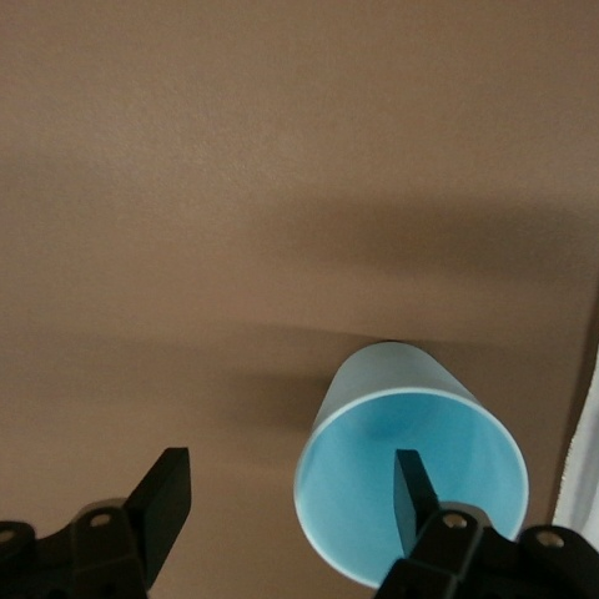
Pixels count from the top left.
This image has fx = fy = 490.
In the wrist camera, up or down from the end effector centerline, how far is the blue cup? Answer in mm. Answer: Up 1mm.
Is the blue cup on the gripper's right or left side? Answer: Right.
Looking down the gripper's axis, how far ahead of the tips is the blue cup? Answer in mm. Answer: 66mm.
